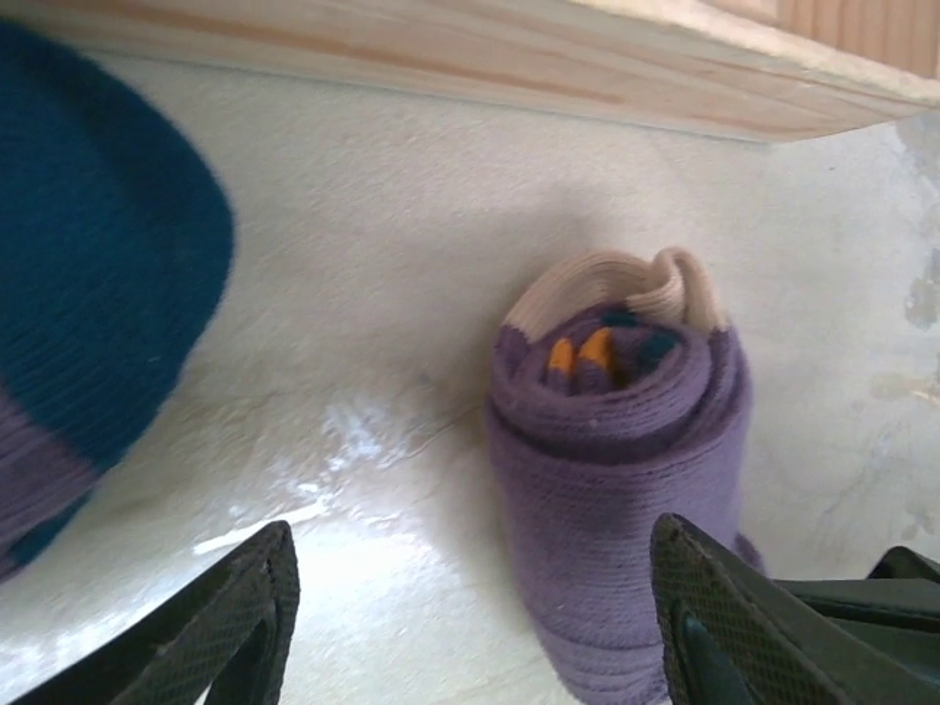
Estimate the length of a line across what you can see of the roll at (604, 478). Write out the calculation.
Real size ≈ 5.2 cm
Edges: (499, 485), (741, 471)
Apparent size = √((741 - 499)² + (485 - 471)²) = 242 px
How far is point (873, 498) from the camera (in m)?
0.27
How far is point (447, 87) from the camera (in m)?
0.12
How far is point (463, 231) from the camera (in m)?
0.14
